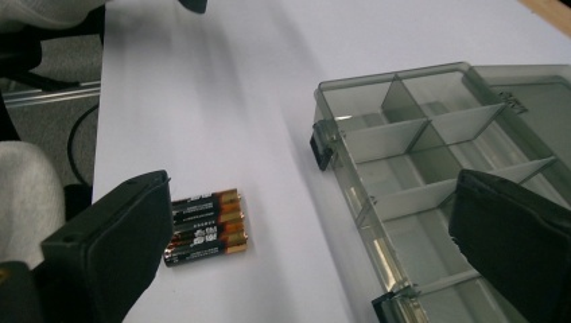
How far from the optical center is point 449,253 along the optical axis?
7.44 inches

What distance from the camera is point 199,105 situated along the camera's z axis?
0.838 feet

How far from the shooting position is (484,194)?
77 millimetres

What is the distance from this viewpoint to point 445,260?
187 millimetres

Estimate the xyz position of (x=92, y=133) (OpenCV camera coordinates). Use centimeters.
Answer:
(-68.9, -9.9, 104.0)

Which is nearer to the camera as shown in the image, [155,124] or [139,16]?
[155,124]

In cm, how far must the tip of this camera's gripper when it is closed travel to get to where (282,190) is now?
10.1

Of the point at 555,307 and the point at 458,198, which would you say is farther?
the point at 458,198

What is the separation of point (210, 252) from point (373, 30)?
292mm

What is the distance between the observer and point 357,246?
0.19 meters

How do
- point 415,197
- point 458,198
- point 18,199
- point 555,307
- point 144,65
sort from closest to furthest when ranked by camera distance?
point 555,307
point 458,198
point 415,197
point 18,199
point 144,65

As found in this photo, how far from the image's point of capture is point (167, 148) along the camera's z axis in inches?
9.02

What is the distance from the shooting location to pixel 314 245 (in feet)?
0.62

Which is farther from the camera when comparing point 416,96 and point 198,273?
point 416,96

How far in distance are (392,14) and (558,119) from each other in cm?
20.1

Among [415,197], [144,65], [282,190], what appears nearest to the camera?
[415,197]

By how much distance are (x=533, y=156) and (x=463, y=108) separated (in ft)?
0.23

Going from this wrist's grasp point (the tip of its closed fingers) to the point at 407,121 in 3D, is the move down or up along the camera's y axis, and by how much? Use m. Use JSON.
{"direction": "up", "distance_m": 0.033}

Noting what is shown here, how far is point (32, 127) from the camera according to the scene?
1041 millimetres

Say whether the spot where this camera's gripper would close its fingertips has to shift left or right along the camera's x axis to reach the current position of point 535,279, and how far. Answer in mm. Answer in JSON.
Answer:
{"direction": "right", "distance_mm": 47}

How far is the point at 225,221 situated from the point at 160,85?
156mm

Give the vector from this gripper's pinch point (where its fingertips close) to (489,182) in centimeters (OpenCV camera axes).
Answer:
(4.6, -0.1, -3.5)

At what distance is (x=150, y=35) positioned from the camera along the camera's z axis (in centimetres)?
30.6

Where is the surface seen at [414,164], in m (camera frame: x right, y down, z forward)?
(0.099, 0.003, 0.225)

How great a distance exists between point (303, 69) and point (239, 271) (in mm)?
197

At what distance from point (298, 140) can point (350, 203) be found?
2.73 inches

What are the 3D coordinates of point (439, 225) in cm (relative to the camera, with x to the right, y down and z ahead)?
(10.6, 4.4, 19.9)
